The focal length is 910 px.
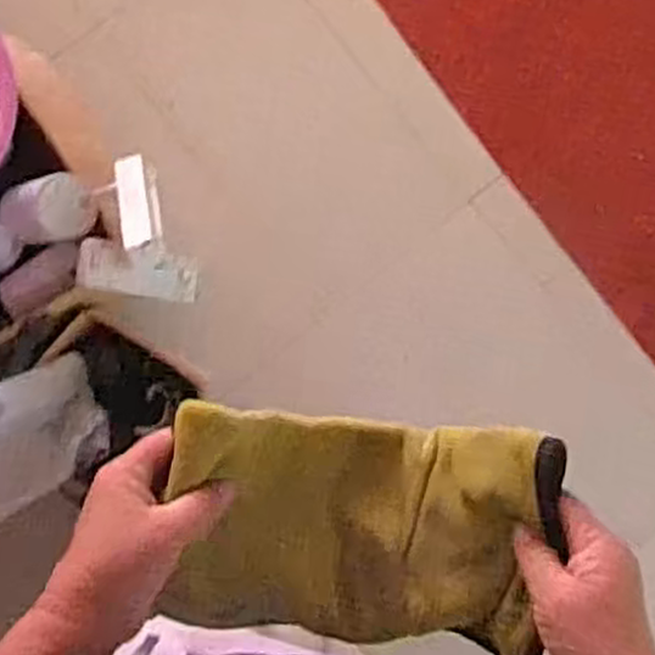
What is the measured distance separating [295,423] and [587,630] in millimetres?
199

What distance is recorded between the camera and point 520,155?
1.675 m

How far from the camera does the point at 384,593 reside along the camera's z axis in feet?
1.831

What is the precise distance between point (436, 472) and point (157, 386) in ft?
2.741

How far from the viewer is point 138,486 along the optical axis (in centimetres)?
48.6

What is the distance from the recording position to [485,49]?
171.0 centimetres

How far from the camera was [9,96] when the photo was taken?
121.0 centimetres

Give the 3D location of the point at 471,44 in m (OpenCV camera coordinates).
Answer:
(0.275, -0.539, 1.757)

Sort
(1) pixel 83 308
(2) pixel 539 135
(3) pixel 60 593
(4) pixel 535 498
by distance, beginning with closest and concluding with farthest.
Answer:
1. (3) pixel 60 593
2. (4) pixel 535 498
3. (1) pixel 83 308
4. (2) pixel 539 135

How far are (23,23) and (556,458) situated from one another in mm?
1332

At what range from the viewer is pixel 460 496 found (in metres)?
0.544

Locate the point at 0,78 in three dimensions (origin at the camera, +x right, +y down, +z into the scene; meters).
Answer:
(-0.423, -0.321, 1.190)

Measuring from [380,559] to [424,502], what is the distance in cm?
4.5

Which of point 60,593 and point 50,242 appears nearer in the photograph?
point 60,593

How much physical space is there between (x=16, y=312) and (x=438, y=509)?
2.943 ft

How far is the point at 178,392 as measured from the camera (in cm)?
132.9

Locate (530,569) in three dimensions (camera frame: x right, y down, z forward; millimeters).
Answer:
(113, 135, 504)

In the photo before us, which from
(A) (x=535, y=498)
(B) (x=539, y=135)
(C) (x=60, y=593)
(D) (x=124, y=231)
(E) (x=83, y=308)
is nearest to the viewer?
(C) (x=60, y=593)

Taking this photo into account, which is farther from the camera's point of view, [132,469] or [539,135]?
[539,135]

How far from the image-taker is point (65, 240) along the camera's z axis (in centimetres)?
129.7

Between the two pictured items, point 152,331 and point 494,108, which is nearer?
point 152,331

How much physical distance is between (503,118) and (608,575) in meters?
1.359

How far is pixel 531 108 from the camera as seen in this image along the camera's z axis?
1.668m
